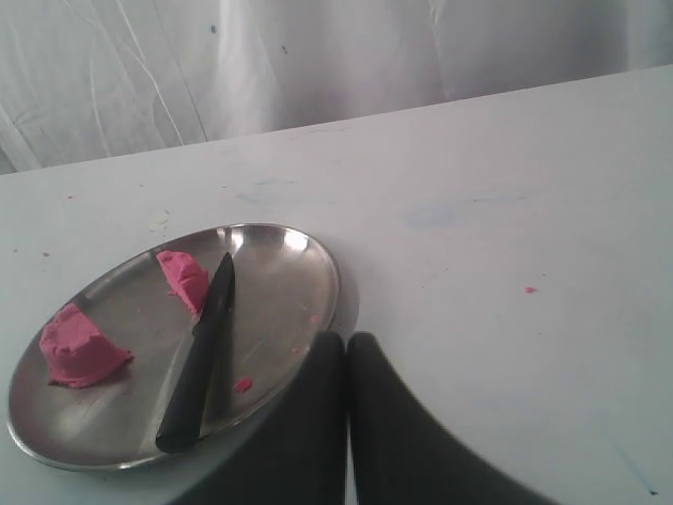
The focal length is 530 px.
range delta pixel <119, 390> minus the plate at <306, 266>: -5.8 cm.
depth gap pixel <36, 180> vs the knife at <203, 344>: 39.9 cm.
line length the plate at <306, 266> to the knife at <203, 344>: 10.2 cm.
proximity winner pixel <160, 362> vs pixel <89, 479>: Pixel <89, 479>.
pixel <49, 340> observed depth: 41.7 cm.
